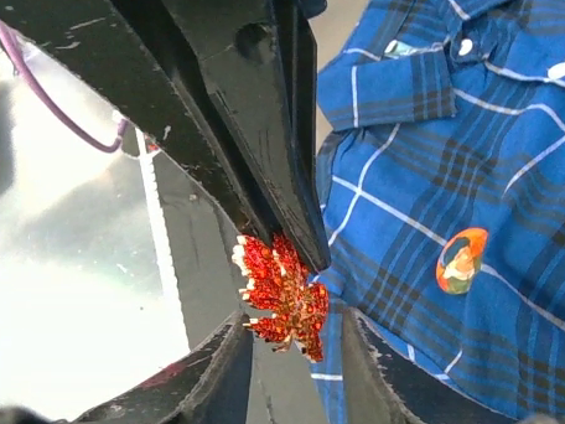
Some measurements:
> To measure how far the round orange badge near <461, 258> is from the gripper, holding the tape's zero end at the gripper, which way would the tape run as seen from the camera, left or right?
right
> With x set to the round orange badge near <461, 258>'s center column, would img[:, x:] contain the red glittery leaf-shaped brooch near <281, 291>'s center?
no
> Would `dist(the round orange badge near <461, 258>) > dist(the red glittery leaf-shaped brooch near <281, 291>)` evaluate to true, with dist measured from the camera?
yes
